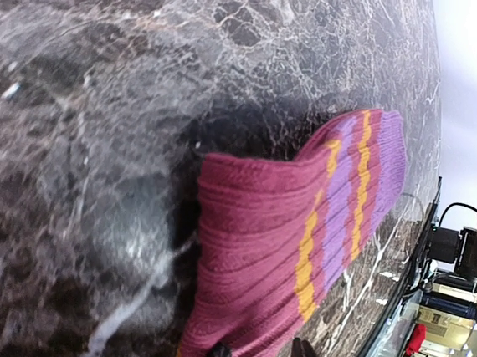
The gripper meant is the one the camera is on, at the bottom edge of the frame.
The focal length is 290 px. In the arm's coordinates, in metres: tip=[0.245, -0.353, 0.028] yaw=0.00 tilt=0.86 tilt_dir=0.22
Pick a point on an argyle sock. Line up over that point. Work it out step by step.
Argyle sock: pixel (283, 225)
Where the gripper would land: (250, 344)
Error right in the image ≈ 0.008 m
Error up in the image ≈ 0.045 m
Image right, in the arm's axes = (cos(yaw), sin(yaw)) = (cos(0.00), sin(0.00)) = (1.000, 0.000)
Image up, in the arm's axes = (-sin(yaw), cos(yaw)) = (0.000, 1.000)
Move = error right × image right + error up × image up = 0.008 × (1.000, 0.000) + 0.045 × (0.000, 1.000) = (0.008, 0.045) m
Target = tip + move = (0.245, -0.353) + (0.008, 0.045) = (0.253, -0.308) m
Length of the move = √(0.008² + 0.045²) = 0.046 m
Lined up before the move (within 0.02 m)? 0.046 ≥ 0.02, so no
